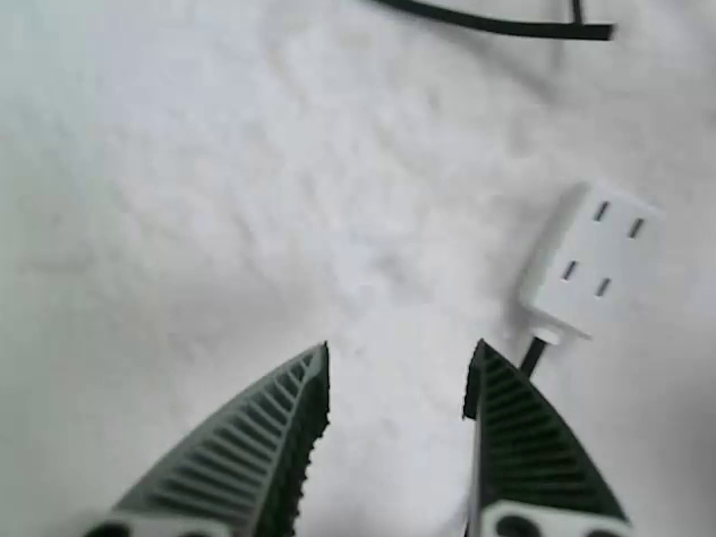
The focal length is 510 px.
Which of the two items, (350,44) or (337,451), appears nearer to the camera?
(350,44)

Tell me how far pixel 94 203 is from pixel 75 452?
9.9cm

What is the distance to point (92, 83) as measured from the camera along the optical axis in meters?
0.18

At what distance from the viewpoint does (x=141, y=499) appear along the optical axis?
0.08 meters

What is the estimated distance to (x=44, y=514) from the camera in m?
0.21

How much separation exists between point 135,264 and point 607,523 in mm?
167

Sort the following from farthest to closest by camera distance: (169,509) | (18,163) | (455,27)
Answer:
(18,163) > (455,27) > (169,509)

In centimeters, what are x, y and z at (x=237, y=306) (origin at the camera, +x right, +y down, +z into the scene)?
(-4.4, 1.4, 18.8)

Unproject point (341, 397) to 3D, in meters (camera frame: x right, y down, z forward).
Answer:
(-0.006, 0.047, 0.191)

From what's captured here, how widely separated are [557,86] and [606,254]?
0.06 m

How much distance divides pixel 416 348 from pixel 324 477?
0.06 meters

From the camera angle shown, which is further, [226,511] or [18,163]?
[18,163]

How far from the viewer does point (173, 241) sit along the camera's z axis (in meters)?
0.18

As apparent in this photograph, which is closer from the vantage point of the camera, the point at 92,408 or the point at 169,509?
the point at 169,509

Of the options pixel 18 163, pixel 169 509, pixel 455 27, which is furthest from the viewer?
pixel 18 163

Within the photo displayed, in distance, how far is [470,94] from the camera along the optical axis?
0.17 meters

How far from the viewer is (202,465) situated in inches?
3.54

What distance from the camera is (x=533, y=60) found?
0.17m

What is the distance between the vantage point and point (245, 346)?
0.623 ft

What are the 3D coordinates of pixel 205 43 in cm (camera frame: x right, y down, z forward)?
(-5.1, -7.6, 17.2)

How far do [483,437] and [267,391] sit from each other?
45 mm

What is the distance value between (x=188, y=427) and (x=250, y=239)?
0.08m

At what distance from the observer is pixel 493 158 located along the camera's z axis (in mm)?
173
